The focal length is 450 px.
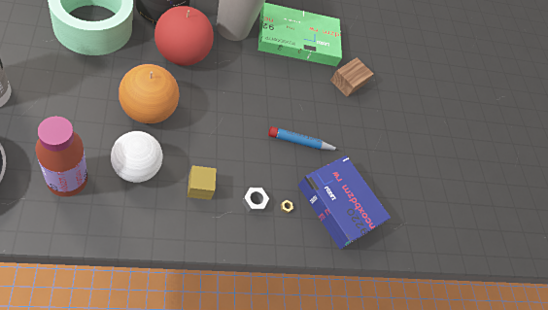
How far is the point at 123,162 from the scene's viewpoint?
18.34 inches

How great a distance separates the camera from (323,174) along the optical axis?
1.810ft

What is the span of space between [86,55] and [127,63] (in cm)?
5.3

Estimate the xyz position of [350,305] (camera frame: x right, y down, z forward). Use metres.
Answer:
(0.207, 0.412, 1.275)

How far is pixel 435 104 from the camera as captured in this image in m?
0.705

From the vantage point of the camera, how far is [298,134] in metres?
0.590

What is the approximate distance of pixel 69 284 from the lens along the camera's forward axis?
3.550 ft

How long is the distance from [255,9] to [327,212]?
0.924 ft

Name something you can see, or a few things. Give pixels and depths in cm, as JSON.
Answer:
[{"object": "nut", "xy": [258, 194], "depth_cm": 53.9}, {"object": "ball", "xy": [136, 156], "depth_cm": 46.5}, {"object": "bottle", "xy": [61, 156], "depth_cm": 40.8}]

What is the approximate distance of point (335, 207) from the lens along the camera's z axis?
1.757 feet

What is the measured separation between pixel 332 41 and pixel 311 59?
4.3 centimetres

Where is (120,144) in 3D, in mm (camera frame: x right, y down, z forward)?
(-164, -11, 470)

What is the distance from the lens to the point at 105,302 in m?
1.089

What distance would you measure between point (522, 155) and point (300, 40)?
0.372 metres

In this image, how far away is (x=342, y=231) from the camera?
1.726ft
